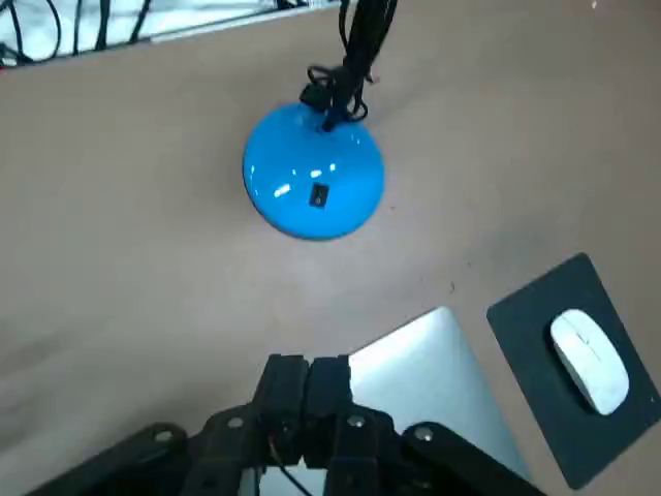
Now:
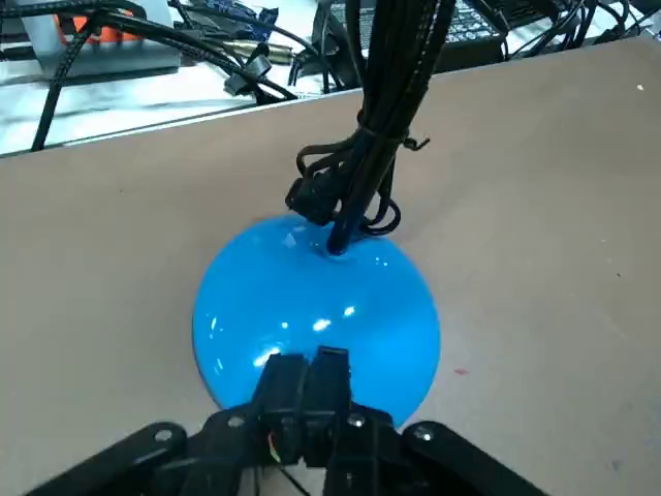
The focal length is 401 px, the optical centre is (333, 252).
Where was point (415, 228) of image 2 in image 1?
[382, 116]
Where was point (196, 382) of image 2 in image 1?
[245, 199]
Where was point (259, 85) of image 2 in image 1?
out of view
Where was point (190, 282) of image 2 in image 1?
[239, 142]
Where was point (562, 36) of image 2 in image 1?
out of view
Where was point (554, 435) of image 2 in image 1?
[439, 247]
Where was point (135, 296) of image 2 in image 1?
[208, 148]
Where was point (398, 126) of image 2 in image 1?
[363, 70]
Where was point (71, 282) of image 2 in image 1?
[172, 137]
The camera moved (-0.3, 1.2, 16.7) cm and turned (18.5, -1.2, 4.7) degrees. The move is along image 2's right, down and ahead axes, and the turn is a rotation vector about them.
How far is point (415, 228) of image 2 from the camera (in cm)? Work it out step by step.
In image 1: (382, 116)
Lens distortion: small
With the camera's turn undone = (382, 116) rotated by (-18.5, 1.2, -4.7) degrees = (382, 246)
Parallax in x = 382 - 415 = -33 px
Pixels from centre = 382 - 333 = 49 px
Depth = (focal length × move right - pixels from centre × move ahead) / parallax = (401 × (-0.3) - 49 × 16.7) / (-33) = (-120.3 - 818.3) / (-33) = -938.6 / (-33) = 28.4 cm
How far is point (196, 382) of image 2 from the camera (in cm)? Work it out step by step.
In image 1: (245, 199)
Lens distortion: small
With the camera's turn undone = (245, 199) rotated by (-18.5, 1.2, -4.7) degrees = (254, 337)
Parallax in x = 254 - 196 = 58 px
Pixels from centre = 254 - 333 = -79 px
Depth = (focal length × move right - pixels from centre × move ahead) / parallax = (401 × (-0.3) - (-79) × 16.7) / 58 = (-120.3 - (-1319.3)) / 58 = 1199 / 58 = 20.7 cm
